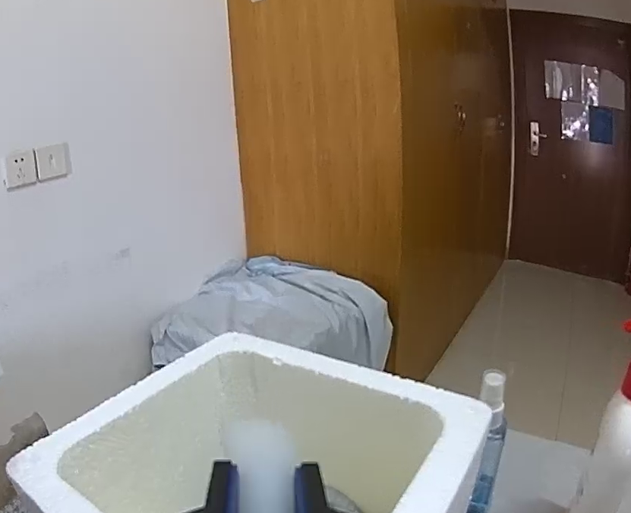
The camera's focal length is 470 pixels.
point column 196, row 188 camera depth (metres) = 1.44
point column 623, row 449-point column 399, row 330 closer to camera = point column 623, row 449
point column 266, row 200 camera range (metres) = 1.60
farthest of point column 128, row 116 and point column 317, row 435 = point column 128, row 116
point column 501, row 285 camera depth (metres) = 3.06
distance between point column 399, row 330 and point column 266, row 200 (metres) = 0.63
